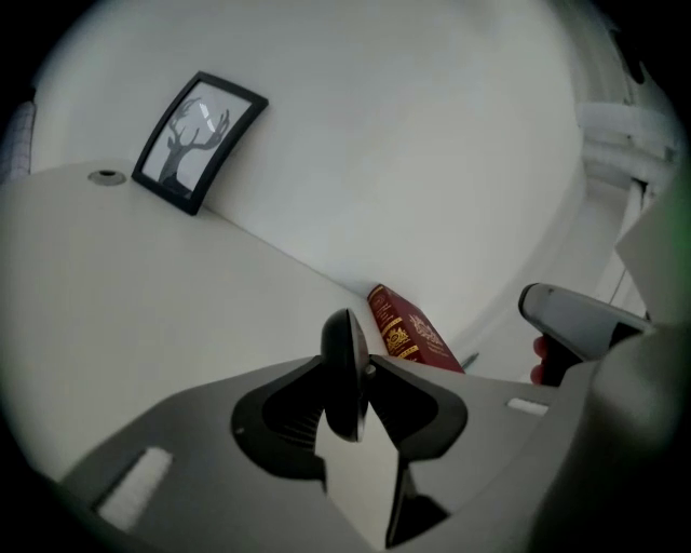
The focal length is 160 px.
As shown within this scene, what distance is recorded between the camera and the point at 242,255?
205 mm

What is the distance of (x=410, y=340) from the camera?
0.226m

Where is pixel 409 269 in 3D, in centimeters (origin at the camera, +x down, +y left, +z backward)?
(-1.5, -14.5, -35.3)

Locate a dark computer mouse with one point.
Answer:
(342, 379)

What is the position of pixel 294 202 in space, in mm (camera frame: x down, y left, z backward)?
(-121, 84, -248)

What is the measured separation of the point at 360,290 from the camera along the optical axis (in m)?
0.356

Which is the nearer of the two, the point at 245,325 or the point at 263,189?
the point at 245,325

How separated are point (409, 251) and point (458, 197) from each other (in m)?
0.160

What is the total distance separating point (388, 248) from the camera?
318 millimetres

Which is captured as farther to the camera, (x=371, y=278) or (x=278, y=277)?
(x=371, y=278)

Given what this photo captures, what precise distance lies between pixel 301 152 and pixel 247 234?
160 mm

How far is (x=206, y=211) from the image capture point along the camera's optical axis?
0.703ft

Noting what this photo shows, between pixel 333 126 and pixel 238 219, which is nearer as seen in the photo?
pixel 333 126

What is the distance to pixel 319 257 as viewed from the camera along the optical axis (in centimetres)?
30.3

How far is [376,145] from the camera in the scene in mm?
222

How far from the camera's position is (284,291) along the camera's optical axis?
0.699 feet

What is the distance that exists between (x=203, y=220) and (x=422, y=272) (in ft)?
1.443

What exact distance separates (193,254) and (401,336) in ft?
0.995
